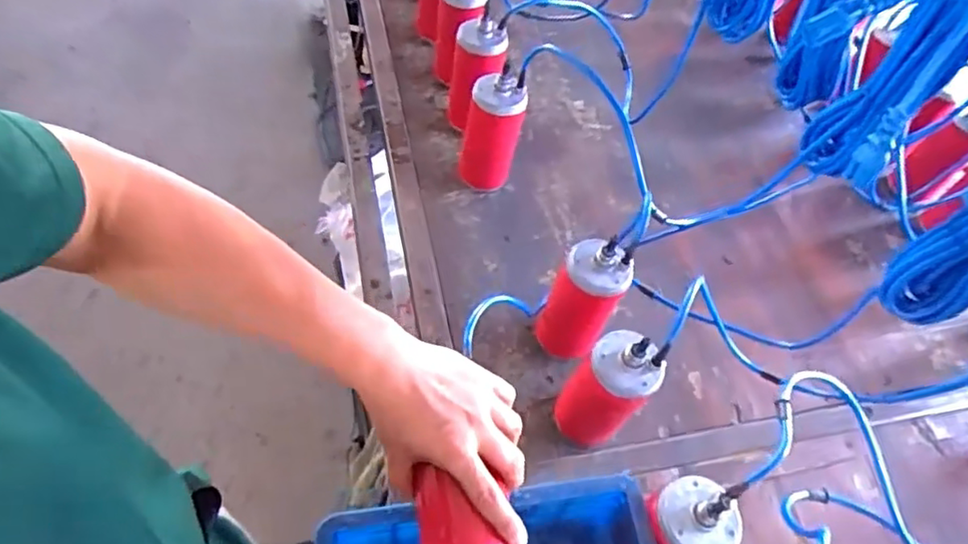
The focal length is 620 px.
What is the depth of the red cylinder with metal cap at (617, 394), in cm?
70.8
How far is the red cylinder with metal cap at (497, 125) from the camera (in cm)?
91.7
